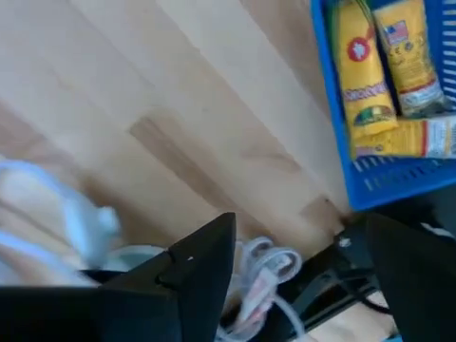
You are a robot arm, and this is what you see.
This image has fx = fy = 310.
> How far am I from the blue plastic tray near (451, 84), measured at the fingertips in cm?
My estimate: 19.5 cm.
